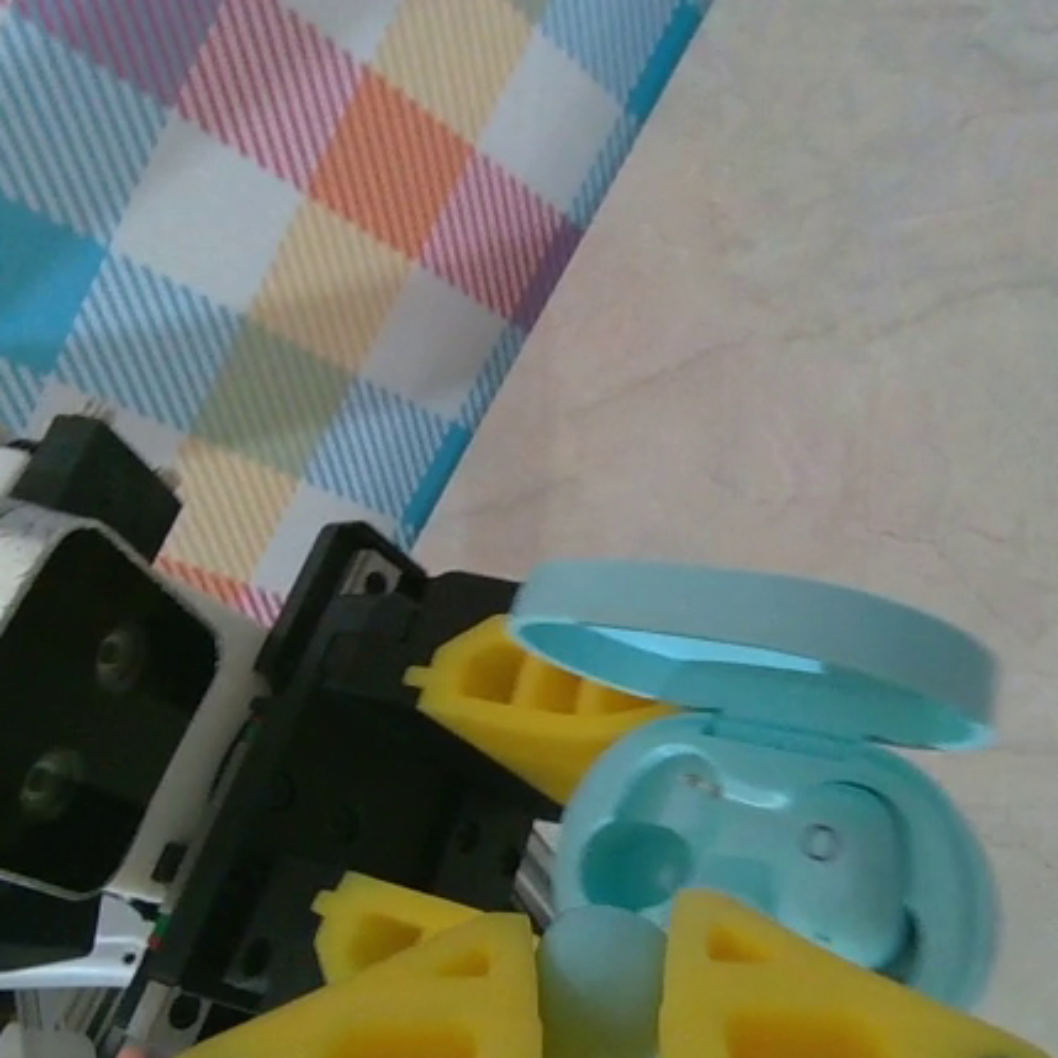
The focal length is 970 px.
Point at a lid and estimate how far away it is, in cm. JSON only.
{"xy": [704, 615], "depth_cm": 9.9}
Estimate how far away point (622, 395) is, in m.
0.586
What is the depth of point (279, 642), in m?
0.178
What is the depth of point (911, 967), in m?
0.107
